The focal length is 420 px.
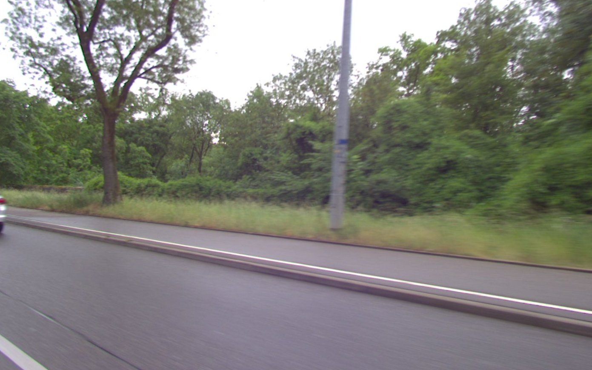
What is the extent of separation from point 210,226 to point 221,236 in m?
1.48

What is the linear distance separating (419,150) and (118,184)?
477 inches

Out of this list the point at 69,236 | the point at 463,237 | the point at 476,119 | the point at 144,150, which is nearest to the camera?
the point at 463,237

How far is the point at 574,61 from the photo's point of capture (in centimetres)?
1217

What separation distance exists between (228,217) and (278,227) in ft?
6.66

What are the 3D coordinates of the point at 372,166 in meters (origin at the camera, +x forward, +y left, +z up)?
(14.77, -2.67, 0.63)

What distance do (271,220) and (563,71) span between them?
9461 mm

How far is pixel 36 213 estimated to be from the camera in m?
19.4

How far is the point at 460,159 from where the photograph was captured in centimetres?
1277

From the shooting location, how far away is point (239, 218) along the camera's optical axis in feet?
41.6

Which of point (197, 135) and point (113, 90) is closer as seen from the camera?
point (113, 90)

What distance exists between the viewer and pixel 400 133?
557 inches

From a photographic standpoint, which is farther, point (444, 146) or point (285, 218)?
point (444, 146)

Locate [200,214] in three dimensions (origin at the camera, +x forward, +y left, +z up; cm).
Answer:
(1337, 301, -88)

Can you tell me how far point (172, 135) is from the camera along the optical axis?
185 ft

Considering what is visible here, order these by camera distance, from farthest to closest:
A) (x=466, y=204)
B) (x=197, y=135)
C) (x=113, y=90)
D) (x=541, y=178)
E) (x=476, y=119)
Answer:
(x=197, y=135), (x=113, y=90), (x=476, y=119), (x=466, y=204), (x=541, y=178)

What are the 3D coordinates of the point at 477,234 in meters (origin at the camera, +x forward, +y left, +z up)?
(8.15, -3.46, -0.91)

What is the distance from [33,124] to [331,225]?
131ft

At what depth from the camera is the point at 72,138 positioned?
55063 mm

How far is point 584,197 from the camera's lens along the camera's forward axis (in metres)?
9.59

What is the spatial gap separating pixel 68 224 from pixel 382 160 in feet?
35.5

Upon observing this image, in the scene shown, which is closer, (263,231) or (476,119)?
(263,231)

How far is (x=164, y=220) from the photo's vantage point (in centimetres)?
1388
